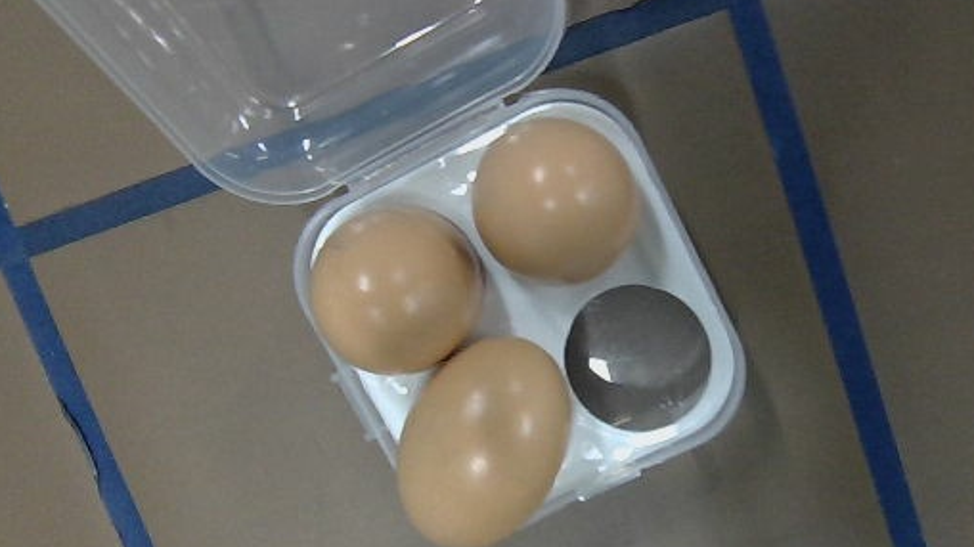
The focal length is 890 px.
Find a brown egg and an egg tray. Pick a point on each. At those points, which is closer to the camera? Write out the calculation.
Brown egg: pixel (487, 427), depth ~ 21.3 cm
Egg tray: pixel (521, 306), depth ~ 23.9 cm
Compare the depths: 21.3 < 23.9
Closer: brown egg
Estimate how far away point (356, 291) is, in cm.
20.7
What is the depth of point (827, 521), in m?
0.274
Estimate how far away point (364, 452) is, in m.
0.277
